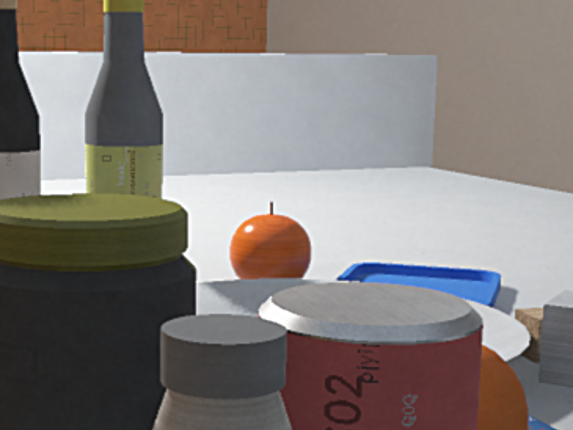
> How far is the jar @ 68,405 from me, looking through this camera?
343 millimetres
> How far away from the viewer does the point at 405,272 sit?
999 millimetres
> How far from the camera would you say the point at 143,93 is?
891 millimetres
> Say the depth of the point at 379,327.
364 millimetres
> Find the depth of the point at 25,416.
345 millimetres
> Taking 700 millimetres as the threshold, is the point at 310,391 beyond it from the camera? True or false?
false
